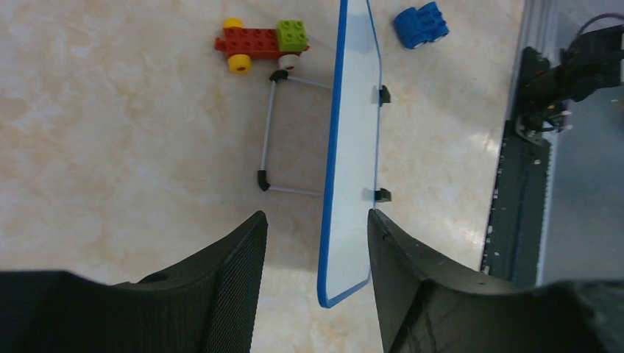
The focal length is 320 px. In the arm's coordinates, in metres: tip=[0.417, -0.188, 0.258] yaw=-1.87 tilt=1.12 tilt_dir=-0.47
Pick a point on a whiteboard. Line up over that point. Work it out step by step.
Whiteboard: at (354, 128)
Where the gripper would land: (247, 235)
Offset right in the image ~ 0.068 m
Offset up in the image ~ 0.089 m
Image right, in the arm's axes = (cos(yaw), sin(yaw)) = (cos(-1.87), sin(-1.87)) = (-0.295, -0.956)
Image up, in the arm's axes = (-sin(yaw), cos(yaw)) = (0.956, -0.295)
Move = offset right * image right + offset up * image up = 0.068 * (-0.295, -0.956) + 0.089 * (0.956, -0.295) = (0.065, -0.091) m
Goal = tip + move = (0.417, -0.188) + (0.065, -0.091) = (0.482, -0.279) m
Distance to move = sqrt(0.065**2 + (-0.091)**2) = 0.112 m
Already lined up (within 0.02 m)? 0.112 >= 0.02, so no
